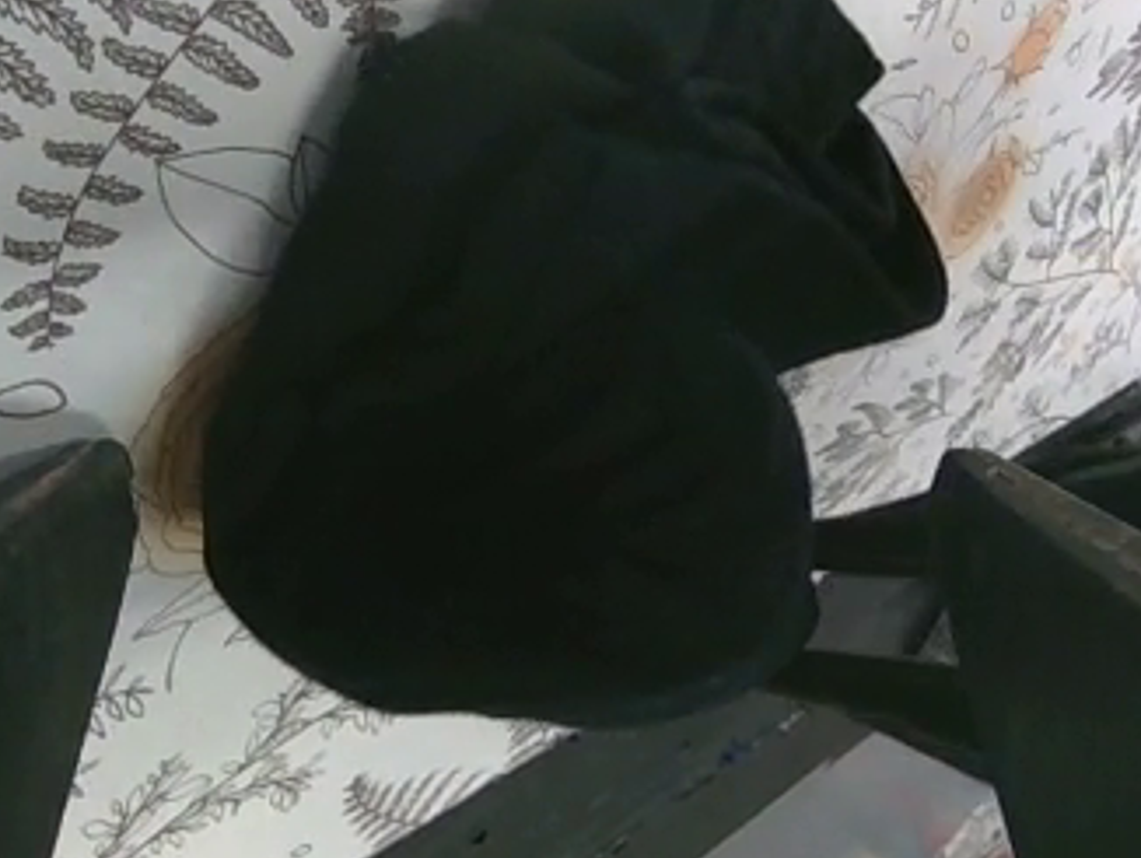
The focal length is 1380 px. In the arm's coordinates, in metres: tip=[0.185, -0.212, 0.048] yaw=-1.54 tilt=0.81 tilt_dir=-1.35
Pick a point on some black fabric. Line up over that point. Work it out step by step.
Black fabric: pixel (509, 474)
Spot straight below the gripper: (509, 463)
Offset right in the picture ≈ 0.001 m
Offset up in the picture ≈ -0.003 m
Picture right, in the arm's axes = (cos(yaw), sin(yaw)) = (cos(-1.54), sin(-1.54)) = (0.031, -1.000)
Picture up, in the arm's axes = (-sin(yaw), cos(yaw)) = (1.000, 0.031)
Move = offset right · picture right + offset up · picture up = 0.001 · (0.031, -1.000) + (-0.003) · (1.000, 0.031) = (-0.003, -0.001) m
New position = tip + move = (0.185, -0.212) + (-0.003, -0.001) = (0.182, -0.213) m
Length of the move = √((-0.003)² + (-0.001)²) = 0.003 m
Lined up before moving (within 0.02 m)? 0.003 < 0.02, so yes
